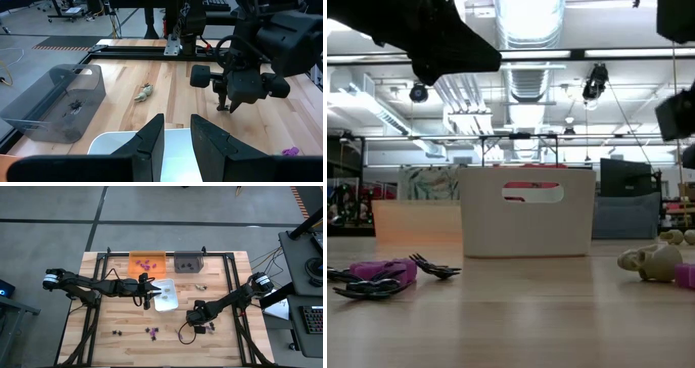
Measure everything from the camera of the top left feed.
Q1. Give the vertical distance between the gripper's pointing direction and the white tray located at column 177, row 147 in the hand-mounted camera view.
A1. down: 13.5 cm

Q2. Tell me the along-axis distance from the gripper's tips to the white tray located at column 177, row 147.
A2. 14.2 cm

